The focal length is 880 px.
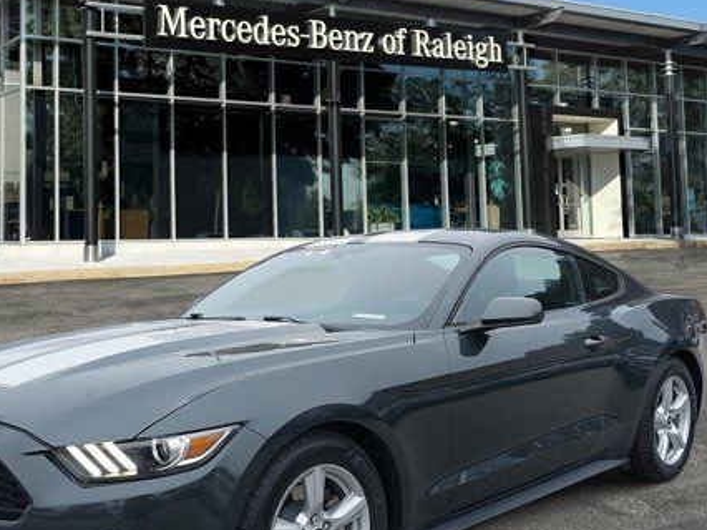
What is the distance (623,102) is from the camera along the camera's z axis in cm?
3031

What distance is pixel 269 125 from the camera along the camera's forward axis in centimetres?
2311

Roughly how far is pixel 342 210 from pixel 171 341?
20.6 m

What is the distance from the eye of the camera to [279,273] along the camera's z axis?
454 centimetres

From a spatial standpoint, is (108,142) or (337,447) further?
(108,142)

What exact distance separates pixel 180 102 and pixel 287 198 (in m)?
3.78

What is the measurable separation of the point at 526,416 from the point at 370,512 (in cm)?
103

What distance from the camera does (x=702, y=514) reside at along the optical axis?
14.4ft

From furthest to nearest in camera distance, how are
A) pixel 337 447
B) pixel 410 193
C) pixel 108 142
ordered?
1. pixel 410 193
2. pixel 108 142
3. pixel 337 447

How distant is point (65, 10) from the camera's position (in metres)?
20.5

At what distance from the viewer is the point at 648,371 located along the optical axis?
4.71 m

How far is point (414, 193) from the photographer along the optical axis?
25453 millimetres

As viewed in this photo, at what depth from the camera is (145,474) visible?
101 inches

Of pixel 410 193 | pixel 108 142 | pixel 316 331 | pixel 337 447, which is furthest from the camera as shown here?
pixel 410 193

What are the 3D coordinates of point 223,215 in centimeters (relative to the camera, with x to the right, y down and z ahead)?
(-334, -128, 2241)

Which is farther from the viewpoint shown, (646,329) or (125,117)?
(125,117)

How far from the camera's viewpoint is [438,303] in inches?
147

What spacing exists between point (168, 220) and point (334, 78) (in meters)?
5.52

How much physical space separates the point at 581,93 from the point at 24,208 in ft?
59.5

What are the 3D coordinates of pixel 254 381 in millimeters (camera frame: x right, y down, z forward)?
(-326, 383, 2875)

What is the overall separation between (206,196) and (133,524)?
2008 cm

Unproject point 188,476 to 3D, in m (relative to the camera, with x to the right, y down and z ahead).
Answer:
(-0.50, 0.64, 2.61)
